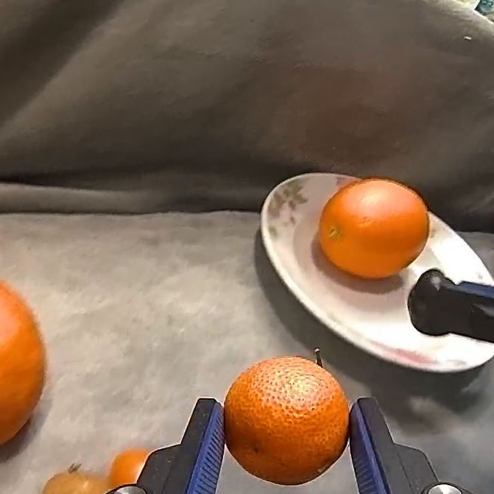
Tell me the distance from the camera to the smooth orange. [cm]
about 26.3 cm
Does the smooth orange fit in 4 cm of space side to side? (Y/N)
N
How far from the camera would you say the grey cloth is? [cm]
about 24.6 cm
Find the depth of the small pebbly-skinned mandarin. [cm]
about 11.1 cm
